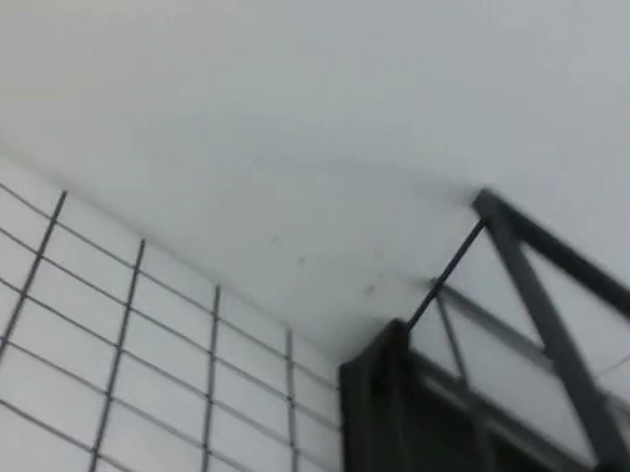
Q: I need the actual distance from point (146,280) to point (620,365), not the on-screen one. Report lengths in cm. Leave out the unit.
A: 25.7
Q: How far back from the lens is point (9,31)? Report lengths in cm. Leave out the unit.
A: 48.8
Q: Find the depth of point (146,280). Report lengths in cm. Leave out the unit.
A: 52.7
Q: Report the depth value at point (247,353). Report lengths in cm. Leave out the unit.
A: 54.7
